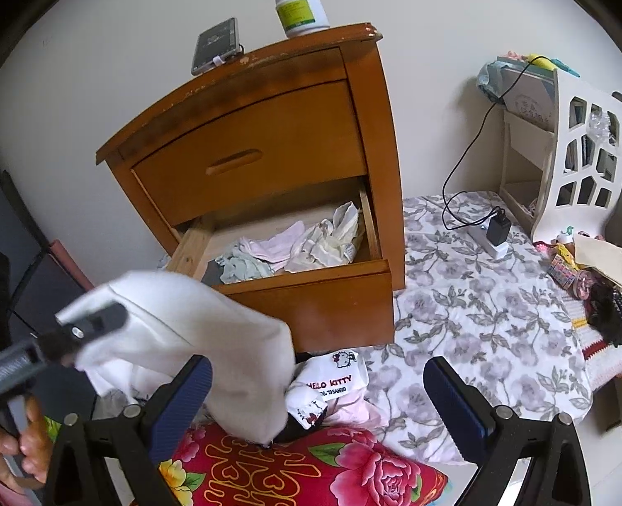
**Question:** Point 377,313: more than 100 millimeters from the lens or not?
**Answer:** yep

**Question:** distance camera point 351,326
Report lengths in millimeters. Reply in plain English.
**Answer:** The camera is 287 millimeters from point 351,326.

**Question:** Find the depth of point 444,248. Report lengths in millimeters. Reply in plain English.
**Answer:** Looks like 552 millimeters.

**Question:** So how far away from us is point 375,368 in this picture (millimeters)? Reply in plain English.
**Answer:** Roughly 404 millimeters.

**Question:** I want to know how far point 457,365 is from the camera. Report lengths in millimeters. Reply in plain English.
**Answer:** I'd say 356 millimeters.

